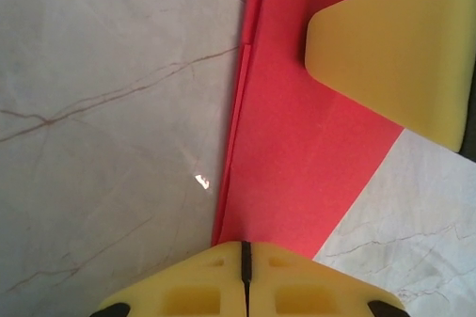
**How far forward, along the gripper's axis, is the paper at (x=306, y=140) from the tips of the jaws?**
19 mm.

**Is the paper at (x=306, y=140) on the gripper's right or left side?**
Right.

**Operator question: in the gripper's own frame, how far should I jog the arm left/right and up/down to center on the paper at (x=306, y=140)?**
16 mm to the right and 24 mm up.

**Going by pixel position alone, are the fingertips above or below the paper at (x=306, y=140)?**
Below.

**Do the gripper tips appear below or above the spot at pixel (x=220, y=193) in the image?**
Below.

